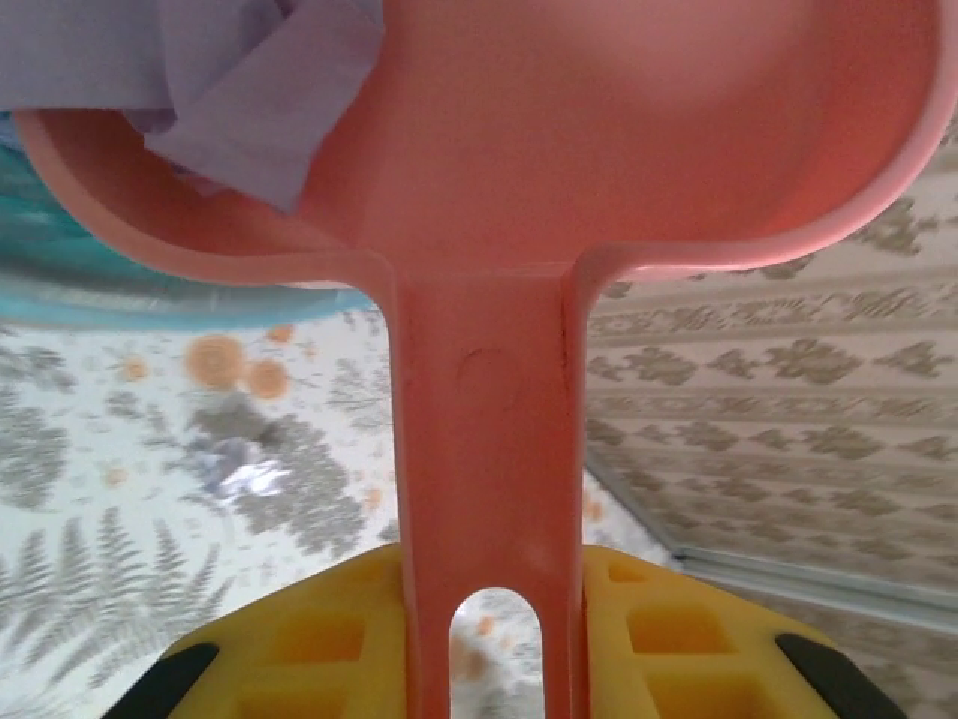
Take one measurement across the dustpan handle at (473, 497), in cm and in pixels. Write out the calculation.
Actual span ≈ 2.3 cm
Endpoints: (400, 498), (579, 496)
Apparent span = sqrt((579 - 400)^2 + (498 - 496)^2) = 179 px
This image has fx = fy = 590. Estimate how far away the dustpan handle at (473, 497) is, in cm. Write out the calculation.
Distance from the camera = focal length * actual span / apparent span = 590 * 2.3 / 179 = 7.6 cm
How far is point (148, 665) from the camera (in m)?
0.368
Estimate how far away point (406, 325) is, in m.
0.073
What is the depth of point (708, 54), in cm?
10.8
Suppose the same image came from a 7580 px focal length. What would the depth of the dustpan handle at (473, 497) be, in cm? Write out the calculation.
Distance from the camera = focal length * actual span / apparent span = 7580 * 2.3 / 179 = 97.4 cm
